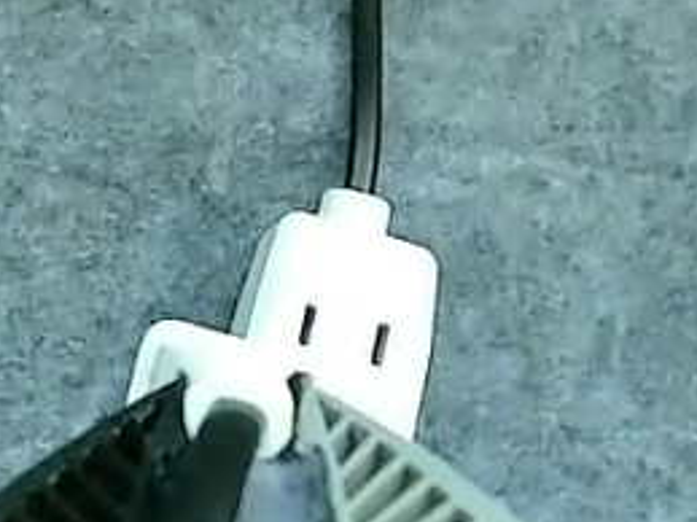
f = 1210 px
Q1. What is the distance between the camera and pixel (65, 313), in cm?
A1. Somewhere near 19.8 cm.

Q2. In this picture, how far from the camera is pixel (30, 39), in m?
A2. Roughly 0.200 m.

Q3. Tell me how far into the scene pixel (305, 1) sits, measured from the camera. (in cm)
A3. That's 21.3 cm.

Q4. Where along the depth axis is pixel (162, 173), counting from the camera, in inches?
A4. I'd say 8.0 in.

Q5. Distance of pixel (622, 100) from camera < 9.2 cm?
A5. Nope.

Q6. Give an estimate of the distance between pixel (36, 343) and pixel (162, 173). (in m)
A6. approx 0.035 m

